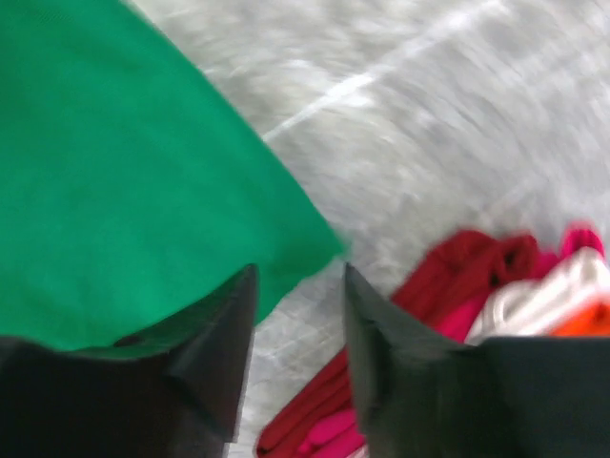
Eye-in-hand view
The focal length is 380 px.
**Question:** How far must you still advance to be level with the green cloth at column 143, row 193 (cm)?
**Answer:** 3.3 cm

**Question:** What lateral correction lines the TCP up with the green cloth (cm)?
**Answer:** 6.9 cm left

